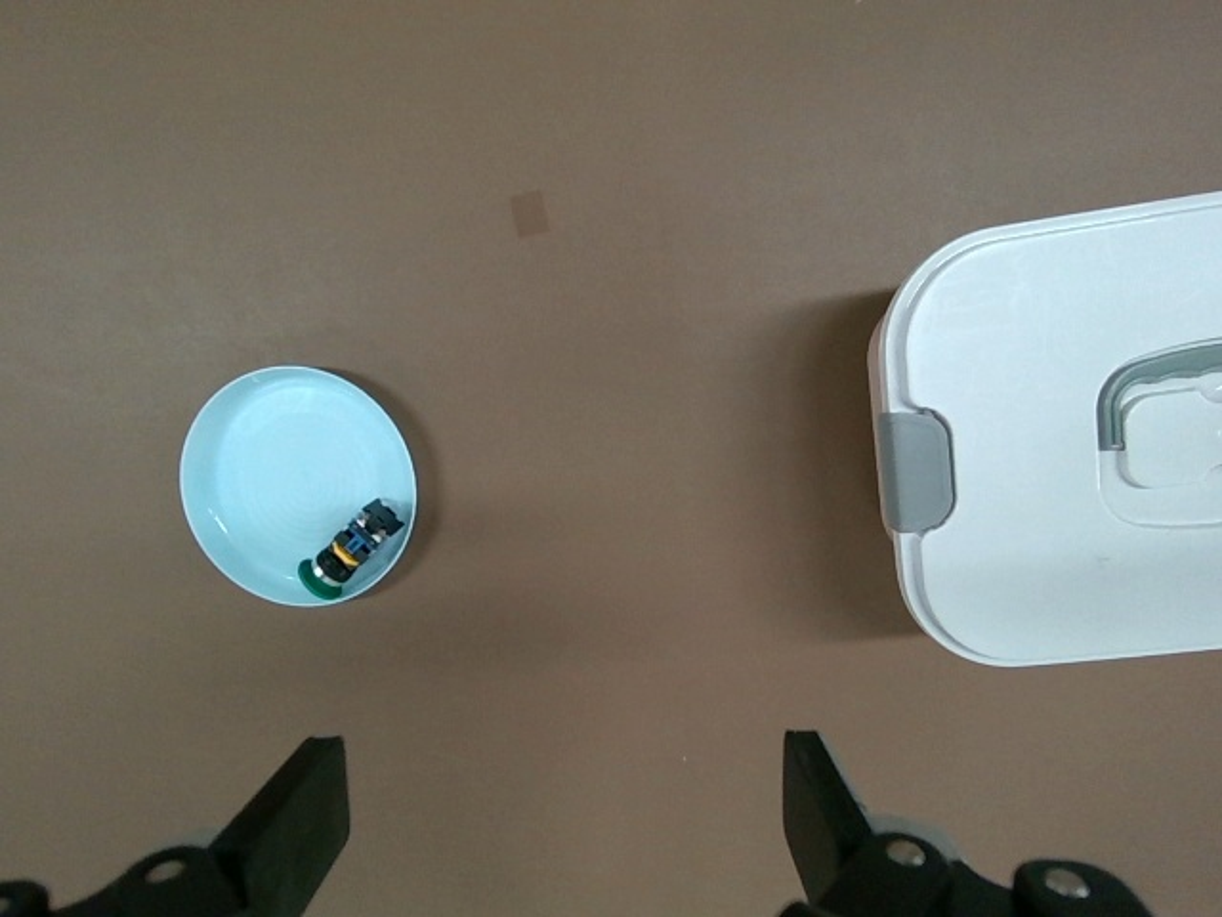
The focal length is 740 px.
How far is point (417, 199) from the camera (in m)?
0.537
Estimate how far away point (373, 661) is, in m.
0.592
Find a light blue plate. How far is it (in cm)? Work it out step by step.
Location: (291, 447)
Edges: (297, 367), (297, 604)
Apparent size = 604 - 367 = 237 px
Actual size ≈ 18.3 cm
Depth = focal length × actual size / apparent size = 740 × 18.3 / 237 = 57.1 cm
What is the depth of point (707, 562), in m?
0.560
